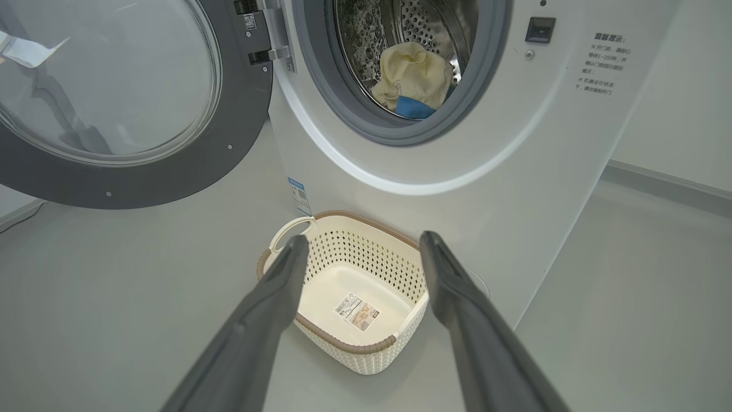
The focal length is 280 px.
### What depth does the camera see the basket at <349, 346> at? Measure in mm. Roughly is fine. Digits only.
355

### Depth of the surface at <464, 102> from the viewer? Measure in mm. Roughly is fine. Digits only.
329

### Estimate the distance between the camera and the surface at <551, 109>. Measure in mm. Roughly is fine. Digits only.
260

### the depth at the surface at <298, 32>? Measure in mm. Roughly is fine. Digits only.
445

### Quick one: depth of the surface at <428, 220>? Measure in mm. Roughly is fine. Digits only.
455

